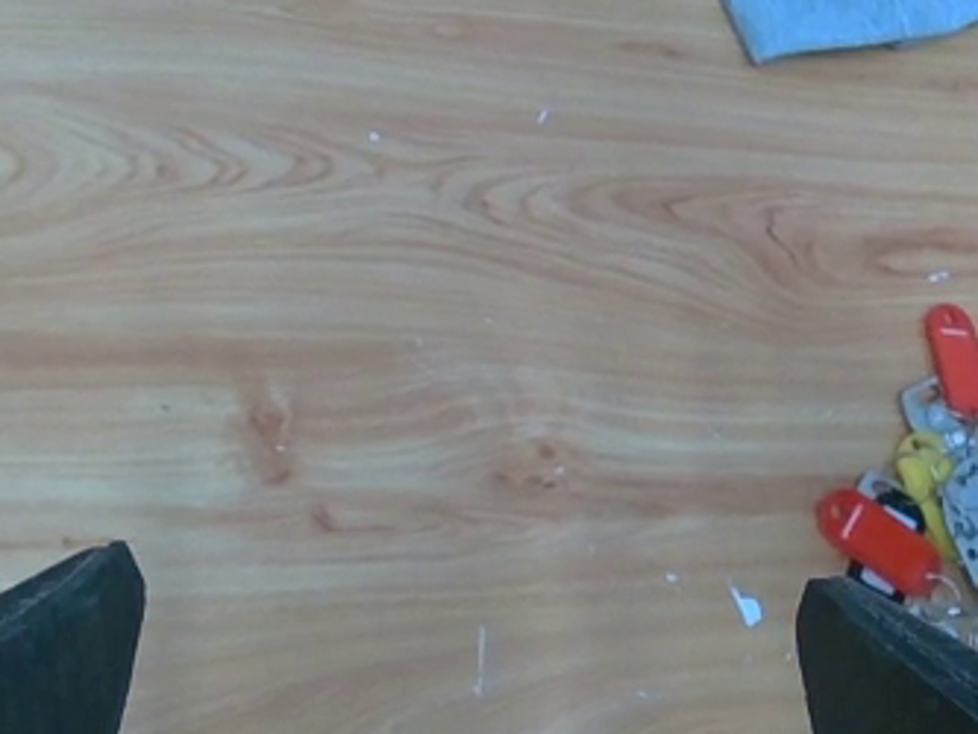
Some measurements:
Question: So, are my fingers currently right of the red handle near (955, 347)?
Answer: Nope.

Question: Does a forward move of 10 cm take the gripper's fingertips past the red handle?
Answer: Nope.

